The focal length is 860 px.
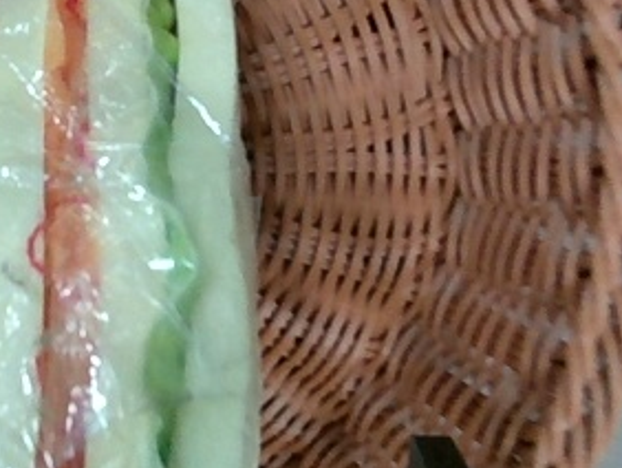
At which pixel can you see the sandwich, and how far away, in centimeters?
[104,294], 14.0 centimeters

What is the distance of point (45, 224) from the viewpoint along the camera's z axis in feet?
0.47

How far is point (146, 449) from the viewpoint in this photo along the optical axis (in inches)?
5.26

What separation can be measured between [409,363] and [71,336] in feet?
0.38

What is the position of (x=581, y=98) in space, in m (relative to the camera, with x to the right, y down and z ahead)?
(0.055, -0.028, 0.181)

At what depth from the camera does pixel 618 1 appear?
0.17 m

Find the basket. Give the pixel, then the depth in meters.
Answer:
(464, 32), 0.204 meters

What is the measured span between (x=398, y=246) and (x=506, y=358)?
3.9 cm

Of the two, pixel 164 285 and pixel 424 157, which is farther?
pixel 424 157

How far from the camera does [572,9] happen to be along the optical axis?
17.7 centimetres

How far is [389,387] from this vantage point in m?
0.23

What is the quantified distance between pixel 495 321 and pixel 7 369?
12.0 cm

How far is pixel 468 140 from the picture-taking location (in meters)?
0.22

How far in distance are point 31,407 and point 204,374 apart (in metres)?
0.03

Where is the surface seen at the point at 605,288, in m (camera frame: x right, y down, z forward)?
(0.060, 0.011, 0.184)

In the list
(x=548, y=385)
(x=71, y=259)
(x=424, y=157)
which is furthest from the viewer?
(x=424, y=157)

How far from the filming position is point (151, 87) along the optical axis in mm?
159

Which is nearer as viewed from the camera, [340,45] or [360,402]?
[340,45]

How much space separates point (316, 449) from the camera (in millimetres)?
242
